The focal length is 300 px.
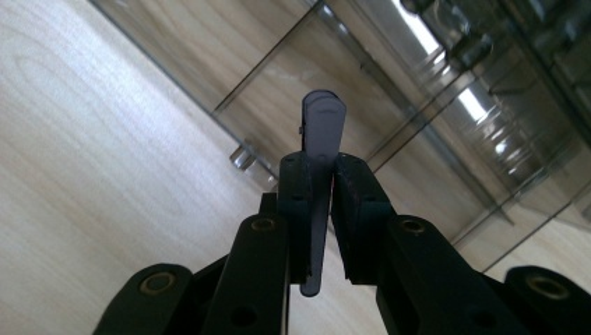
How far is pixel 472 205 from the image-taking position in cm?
16.9

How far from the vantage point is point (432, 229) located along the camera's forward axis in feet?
0.229

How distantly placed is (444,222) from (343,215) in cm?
11.2

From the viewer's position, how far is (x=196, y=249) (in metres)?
0.164

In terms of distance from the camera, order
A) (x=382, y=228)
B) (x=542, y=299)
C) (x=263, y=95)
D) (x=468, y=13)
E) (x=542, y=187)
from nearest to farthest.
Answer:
(x=542, y=299)
(x=382, y=228)
(x=468, y=13)
(x=263, y=95)
(x=542, y=187)

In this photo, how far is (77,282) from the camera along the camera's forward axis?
16.3 centimetres

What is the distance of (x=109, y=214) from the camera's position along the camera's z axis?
6.15 inches

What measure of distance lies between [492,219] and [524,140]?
4.7cm

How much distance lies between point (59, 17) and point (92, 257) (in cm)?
11.8

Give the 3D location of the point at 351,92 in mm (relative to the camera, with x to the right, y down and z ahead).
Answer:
(28, -37, 151)

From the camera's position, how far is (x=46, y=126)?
0.476 feet

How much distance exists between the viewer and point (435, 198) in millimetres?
167

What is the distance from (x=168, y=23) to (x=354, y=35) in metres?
0.087

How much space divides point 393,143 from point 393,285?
0.331ft

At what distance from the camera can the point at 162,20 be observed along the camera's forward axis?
0.456 ft

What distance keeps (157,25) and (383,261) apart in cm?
13.9

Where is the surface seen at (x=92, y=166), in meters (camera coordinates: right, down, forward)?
(-0.101, 0.000, 0.151)

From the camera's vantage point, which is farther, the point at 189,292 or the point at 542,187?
the point at 542,187

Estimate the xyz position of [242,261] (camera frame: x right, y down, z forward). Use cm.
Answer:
(-1.1, 1.9, 6.0)

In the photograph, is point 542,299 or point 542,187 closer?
point 542,299

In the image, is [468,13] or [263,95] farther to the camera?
[263,95]

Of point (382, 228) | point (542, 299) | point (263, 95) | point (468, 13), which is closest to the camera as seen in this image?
point (542, 299)

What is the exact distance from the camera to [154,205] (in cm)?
15.7
